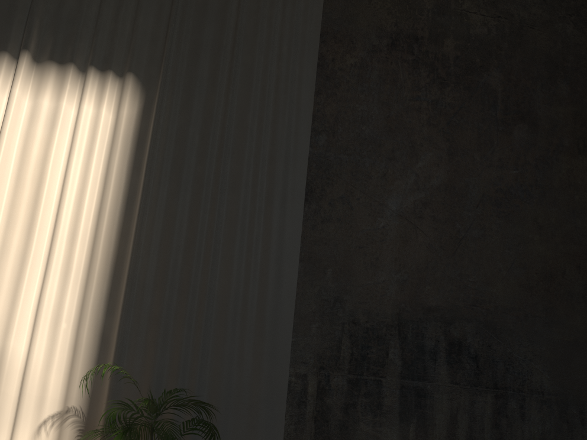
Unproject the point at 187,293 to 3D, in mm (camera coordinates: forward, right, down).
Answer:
(4881, -1001, 696)

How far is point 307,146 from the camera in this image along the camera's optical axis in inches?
223

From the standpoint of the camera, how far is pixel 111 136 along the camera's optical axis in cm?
540

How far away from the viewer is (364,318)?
17.3ft

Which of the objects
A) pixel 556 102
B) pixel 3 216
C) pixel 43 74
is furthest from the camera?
pixel 556 102

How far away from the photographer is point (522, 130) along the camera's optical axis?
6.34 meters

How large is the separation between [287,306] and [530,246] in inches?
113

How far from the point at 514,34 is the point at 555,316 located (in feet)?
11.6

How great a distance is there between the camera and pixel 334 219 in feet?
18.3

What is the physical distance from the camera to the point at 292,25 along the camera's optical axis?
612cm

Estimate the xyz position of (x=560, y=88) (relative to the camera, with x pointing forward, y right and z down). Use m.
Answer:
(6.63, 3.27, -1.59)

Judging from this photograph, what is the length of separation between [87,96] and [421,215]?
12.1ft

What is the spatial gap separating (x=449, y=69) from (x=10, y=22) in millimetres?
4808

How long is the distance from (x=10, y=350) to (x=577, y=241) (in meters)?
5.99

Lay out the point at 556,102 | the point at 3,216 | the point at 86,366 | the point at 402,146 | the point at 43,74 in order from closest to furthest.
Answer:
1. the point at 86,366
2. the point at 3,216
3. the point at 43,74
4. the point at 402,146
5. the point at 556,102

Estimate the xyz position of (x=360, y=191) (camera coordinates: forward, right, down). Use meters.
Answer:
(5.74, 0.72, -0.30)

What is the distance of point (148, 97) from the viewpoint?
5.59 metres

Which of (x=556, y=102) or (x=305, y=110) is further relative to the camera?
(x=556, y=102)

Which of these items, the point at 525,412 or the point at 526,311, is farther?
the point at 526,311

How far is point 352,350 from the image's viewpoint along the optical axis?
513cm

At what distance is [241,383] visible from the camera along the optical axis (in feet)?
15.5

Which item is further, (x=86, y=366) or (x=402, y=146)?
(x=402, y=146)

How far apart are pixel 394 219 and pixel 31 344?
3.79 m
